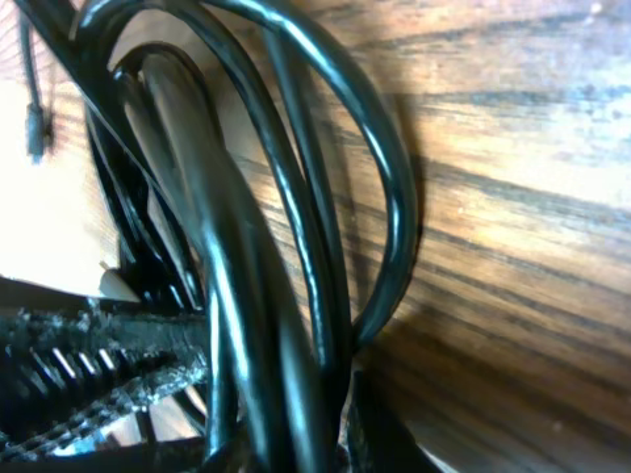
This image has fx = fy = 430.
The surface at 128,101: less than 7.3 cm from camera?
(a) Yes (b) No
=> (b)
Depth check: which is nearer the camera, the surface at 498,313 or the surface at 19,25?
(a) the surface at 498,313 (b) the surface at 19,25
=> (a)
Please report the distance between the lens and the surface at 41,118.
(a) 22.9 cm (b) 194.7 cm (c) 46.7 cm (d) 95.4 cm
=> (a)
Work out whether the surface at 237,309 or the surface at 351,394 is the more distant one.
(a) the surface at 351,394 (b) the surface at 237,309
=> (a)
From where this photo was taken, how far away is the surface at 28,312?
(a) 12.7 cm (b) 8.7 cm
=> (b)
